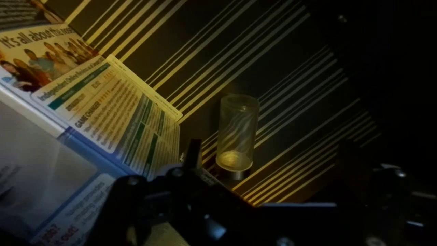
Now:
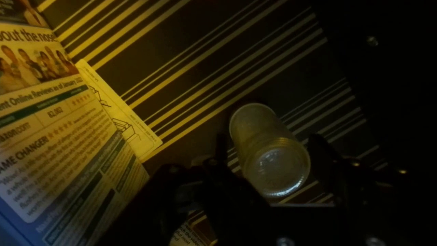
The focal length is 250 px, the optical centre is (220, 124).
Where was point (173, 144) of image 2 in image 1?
[190, 115]
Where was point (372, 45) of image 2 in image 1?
[342, 21]
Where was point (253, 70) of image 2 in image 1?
[251, 47]
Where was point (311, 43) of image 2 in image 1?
[297, 19]
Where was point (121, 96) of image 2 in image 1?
[145, 81]
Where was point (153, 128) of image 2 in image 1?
[173, 104]
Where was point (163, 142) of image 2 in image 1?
[183, 115]
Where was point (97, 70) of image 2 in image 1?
[123, 62]
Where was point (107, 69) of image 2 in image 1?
[131, 61]
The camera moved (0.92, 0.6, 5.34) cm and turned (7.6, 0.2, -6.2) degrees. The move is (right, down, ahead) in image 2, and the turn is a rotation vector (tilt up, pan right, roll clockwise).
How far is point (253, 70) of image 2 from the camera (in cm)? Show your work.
Same point in image 1: (251, 47)
Lens distortion: small
Without the rotation = (251, 47) rotated by (-7.6, -0.2, 6.2) degrees = (255, 86)
Shift in y = 86 - 70 = 16 px
Pixels from centre = 86 - 124 = -38 px
Depth = (focal length * move down - pixels from centre * move ahead) / shift = (250 * 0.6 - (-38) * 5.34) / 16 = (150 - (-202.92)) / 16 = 352.92 / 16 = 22.1 cm
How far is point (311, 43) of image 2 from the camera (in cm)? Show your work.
Same point in image 1: (297, 19)
Lens distortion: small
Without the rotation = (297, 19) rotated by (-7.6, -0.2, 6.2) degrees = (301, 65)
Shift in y = 65 - 43 = 22 px
Pixels from centre = 65 - 124 = -59 px
Depth = (focal length * move down - pixels from centre * move ahead) / shift = (250 * 0.6 - (-59) * 5.34) / 22 = (150 - (-315.06)) / 22 = 465.06 / 22 = 21.1 cm
